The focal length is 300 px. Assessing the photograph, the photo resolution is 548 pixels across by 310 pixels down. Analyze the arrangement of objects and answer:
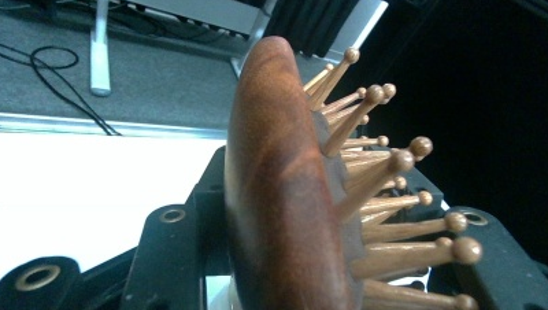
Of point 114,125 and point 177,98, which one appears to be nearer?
point 114,125

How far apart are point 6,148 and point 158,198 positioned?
14.2cm

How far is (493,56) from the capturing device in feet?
3.340

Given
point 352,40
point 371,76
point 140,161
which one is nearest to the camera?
point 140,161

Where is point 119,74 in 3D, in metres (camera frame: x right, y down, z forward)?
(-0.685, -0.356, 1.322)

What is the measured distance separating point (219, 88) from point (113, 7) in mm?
693

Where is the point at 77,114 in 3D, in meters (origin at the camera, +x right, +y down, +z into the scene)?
(-0.720, -0.148, 1.088)

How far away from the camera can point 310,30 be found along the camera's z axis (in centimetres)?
213.0

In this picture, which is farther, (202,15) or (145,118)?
(202,15)

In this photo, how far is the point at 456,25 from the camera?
110.6 cm

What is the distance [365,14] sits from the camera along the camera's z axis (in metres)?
2.277

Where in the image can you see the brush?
(281, 198)

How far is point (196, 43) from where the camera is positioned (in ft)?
5.846

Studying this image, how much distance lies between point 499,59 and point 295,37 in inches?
54.42

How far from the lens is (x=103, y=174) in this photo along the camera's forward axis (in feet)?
0.943

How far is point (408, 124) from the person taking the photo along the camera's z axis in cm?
125.1

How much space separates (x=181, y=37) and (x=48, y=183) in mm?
1693

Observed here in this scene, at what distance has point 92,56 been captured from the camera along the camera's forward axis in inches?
50.68
